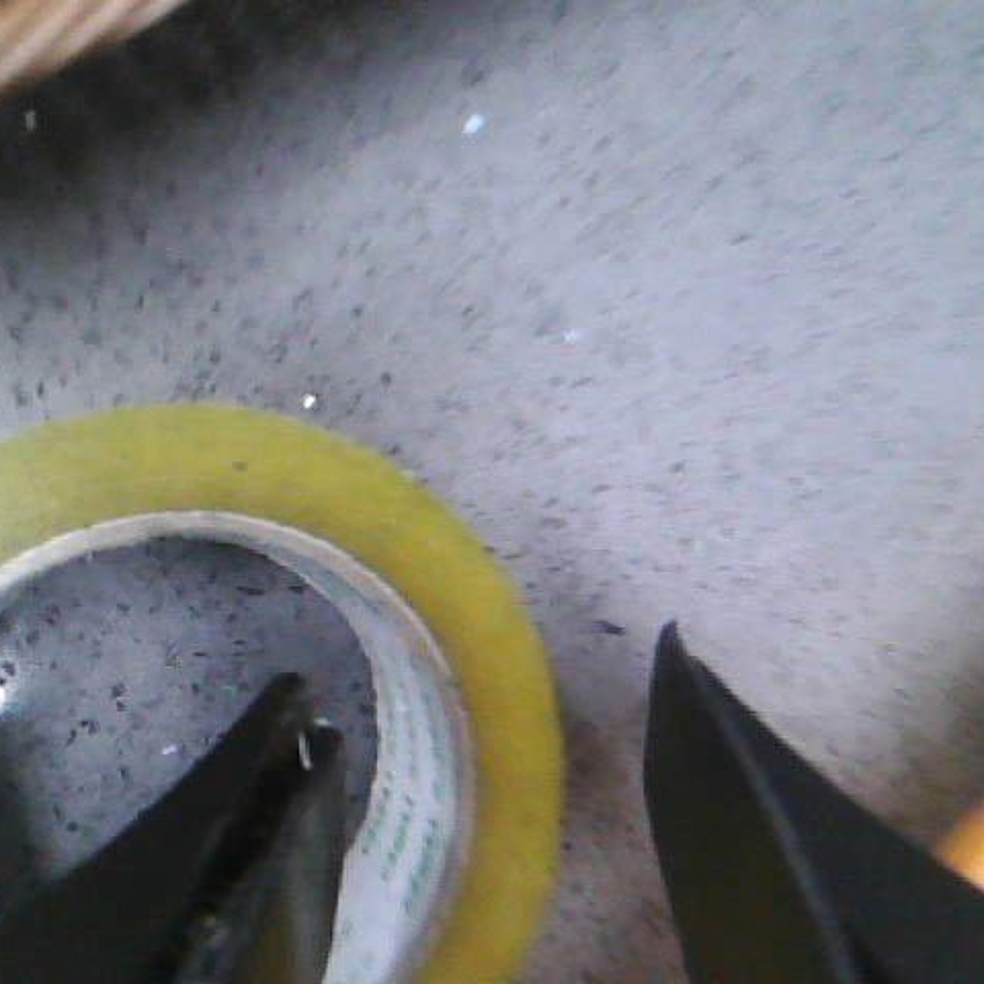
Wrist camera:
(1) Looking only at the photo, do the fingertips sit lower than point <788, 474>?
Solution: Yes.
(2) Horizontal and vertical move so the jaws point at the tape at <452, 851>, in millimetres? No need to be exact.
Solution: Adjust 6 millimetres to the left and 35 millimetres down.
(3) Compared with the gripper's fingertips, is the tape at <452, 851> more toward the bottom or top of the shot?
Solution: The tape at <452, 851> is closer to the bottom edge than the gripper's fingertips.
